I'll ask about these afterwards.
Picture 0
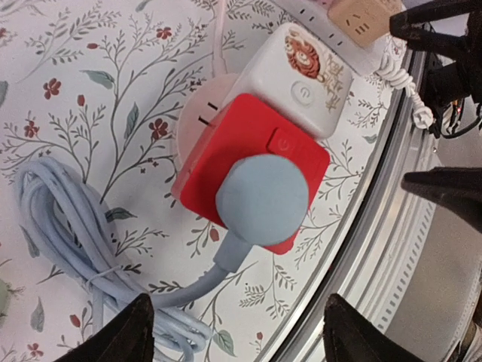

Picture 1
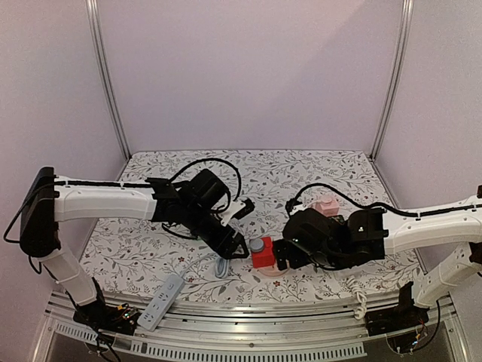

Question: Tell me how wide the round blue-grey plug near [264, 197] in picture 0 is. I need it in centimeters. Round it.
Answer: 3 centimeters.

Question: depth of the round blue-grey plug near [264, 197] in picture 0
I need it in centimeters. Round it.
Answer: 10 centimeters.

